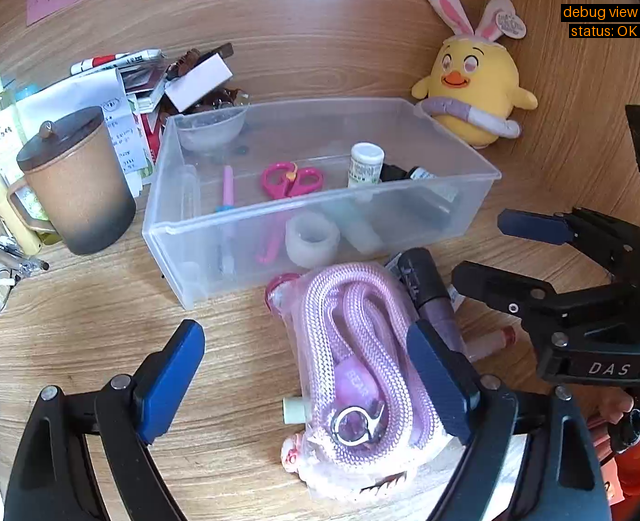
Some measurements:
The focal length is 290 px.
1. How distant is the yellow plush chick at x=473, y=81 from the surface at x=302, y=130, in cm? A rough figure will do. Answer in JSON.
{"result_cm": 25}
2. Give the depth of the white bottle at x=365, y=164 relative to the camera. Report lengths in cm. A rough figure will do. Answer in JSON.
{"result_cm": 23}
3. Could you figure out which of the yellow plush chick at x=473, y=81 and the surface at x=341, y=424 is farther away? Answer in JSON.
{"result": "yellow plush chick at x=473, y=81"}
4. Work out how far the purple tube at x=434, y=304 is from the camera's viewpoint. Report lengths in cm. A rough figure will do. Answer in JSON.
{"result_cm": 16}
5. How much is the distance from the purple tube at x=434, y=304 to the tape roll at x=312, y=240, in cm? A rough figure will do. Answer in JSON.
{"result_cm": 8}
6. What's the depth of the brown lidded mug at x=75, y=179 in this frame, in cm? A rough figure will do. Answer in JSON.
{"result_cm": 15}
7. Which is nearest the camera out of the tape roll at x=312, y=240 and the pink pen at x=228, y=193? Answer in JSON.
{"result": "tape roll"}
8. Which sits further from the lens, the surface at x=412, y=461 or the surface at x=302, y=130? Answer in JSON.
{"result": "surface at x=302, y=130"}
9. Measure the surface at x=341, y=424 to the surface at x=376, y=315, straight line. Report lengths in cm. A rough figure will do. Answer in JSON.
{"result_cm": 7}
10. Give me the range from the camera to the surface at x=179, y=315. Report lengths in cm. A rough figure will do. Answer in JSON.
{"result_cm": 18}
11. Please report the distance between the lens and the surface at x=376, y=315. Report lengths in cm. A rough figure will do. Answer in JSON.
{"result_cm": 16}
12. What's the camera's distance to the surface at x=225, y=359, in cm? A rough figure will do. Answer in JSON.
{"result_cm": 16}
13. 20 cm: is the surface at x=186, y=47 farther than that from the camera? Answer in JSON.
{"result": true}
